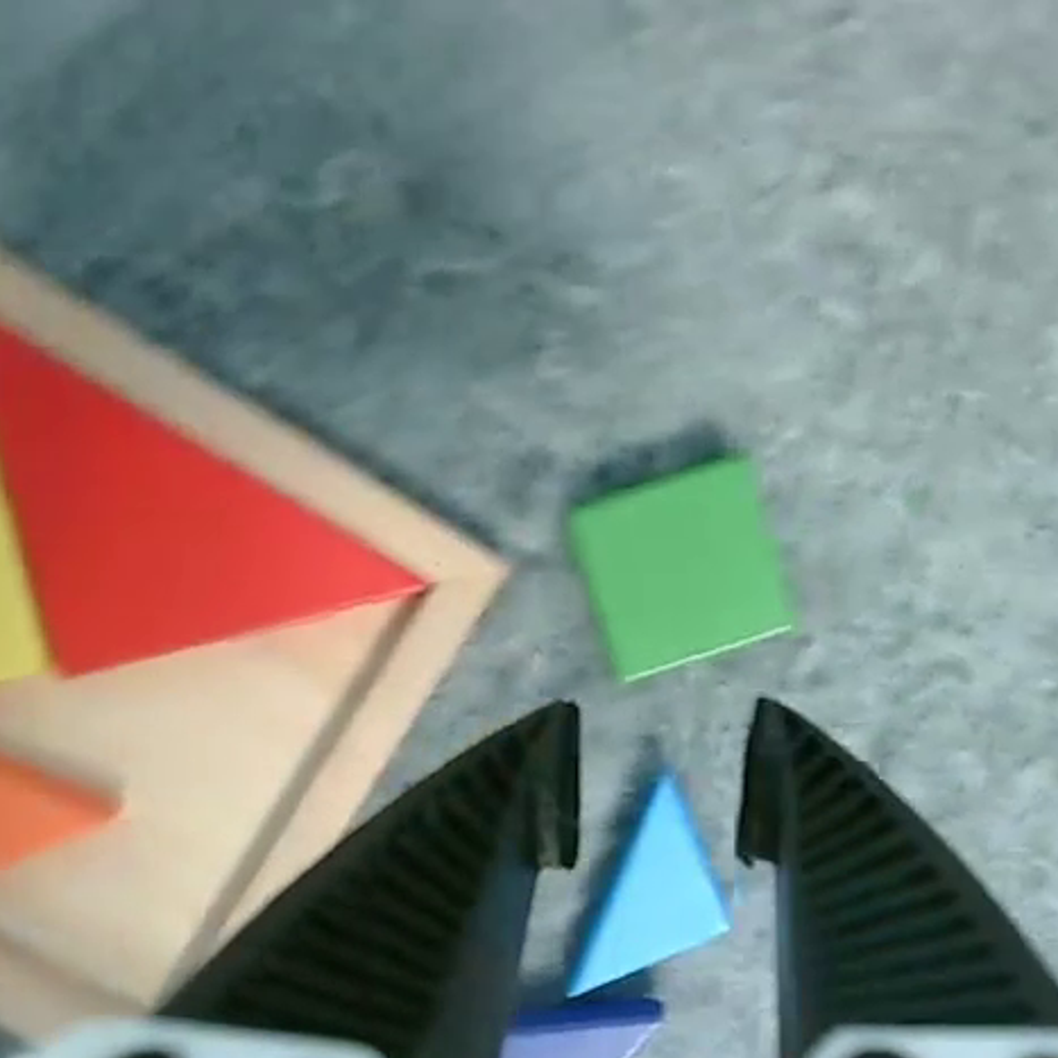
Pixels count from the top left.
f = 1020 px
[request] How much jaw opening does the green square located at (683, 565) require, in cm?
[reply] 3.7 cm
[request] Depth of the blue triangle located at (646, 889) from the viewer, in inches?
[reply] 7.7 in
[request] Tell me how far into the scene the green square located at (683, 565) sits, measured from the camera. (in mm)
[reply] 192 mm
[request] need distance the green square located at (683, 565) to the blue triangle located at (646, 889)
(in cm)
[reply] 6.2 cm
